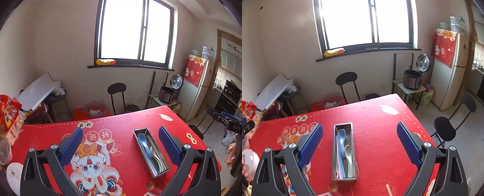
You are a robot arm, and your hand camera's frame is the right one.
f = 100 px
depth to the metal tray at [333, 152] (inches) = 14.5
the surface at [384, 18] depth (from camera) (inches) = 42.8
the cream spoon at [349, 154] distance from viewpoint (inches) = 15.1
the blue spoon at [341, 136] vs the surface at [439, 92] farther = surface at [439, 92]
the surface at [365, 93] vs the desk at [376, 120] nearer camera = desk at [376, 120]
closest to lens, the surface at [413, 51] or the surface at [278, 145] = surface at [278, 145]
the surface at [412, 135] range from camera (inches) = 3.5
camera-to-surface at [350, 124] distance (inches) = 19.5
